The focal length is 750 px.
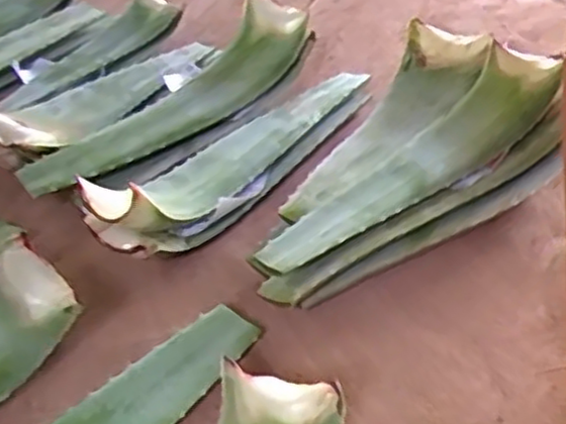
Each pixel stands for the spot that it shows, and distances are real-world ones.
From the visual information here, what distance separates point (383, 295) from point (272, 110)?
301 mm

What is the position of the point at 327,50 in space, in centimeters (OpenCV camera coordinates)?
(6.5, -23.4, 108.4)

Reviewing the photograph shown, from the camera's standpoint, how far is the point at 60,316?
2.081 feet

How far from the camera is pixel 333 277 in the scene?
644 mm

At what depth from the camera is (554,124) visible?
2.457 feet

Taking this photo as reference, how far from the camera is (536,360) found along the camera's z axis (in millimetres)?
605

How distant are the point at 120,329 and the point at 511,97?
0.463 metres

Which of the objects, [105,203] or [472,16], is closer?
[105,203]

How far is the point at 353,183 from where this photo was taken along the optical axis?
2.411 feet

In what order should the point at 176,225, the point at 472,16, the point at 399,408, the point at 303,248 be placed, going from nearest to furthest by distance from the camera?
1. the point at 399,408
2. the point at 303,248
3. the point at 176,225
4. the point at 472,16

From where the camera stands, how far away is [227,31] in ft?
4.082

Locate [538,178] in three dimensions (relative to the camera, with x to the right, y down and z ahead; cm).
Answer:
(25.3, -3.4, 72.9)

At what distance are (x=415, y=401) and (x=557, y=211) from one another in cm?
27.9

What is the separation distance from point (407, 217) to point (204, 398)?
0.816 ft

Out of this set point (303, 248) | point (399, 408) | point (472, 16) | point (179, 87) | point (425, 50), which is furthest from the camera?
point (472, 16)

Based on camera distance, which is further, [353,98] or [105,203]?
[353,98]

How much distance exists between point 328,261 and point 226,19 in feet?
2.385

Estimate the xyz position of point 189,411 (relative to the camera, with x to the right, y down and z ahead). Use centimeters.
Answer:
(-7.2, 15.3, 57.9)

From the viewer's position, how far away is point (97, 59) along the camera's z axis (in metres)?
1.053

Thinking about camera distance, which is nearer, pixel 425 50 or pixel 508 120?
pixel 508 120

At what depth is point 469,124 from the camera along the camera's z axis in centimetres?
78.0

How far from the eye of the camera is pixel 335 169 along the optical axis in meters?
0.768

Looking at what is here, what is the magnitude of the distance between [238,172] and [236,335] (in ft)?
0.683
